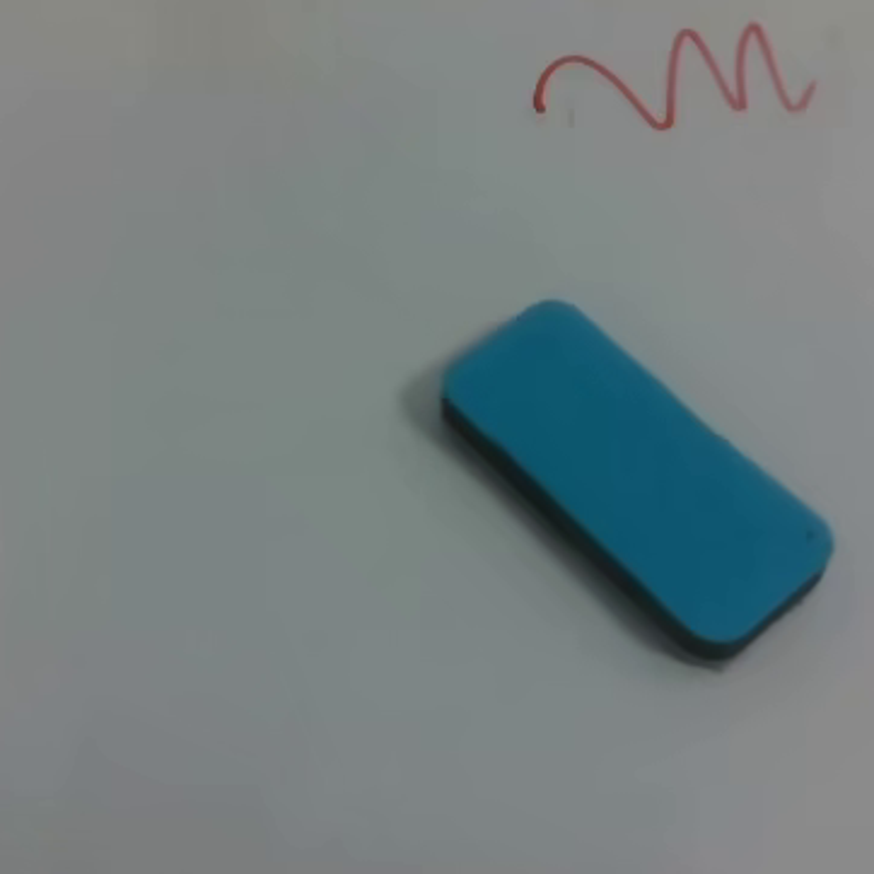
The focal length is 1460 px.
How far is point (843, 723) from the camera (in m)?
0.36
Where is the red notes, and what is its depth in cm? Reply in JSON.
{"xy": [672, 80], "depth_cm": 47.5}
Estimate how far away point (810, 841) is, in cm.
34.0
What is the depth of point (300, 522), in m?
0.38
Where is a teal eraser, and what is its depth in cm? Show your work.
Position in the image: (638, 476)
Edges: (489, 335), (783, 614)
Apparent size = sqrt((783 - 489)^2 + (614 - 335)^2) = 405 px
True size ≈ 11.0 cm
Distance from the camera = focal length * true size / apparent size = 1460 * 11.0 / 405 = 39.7 cm
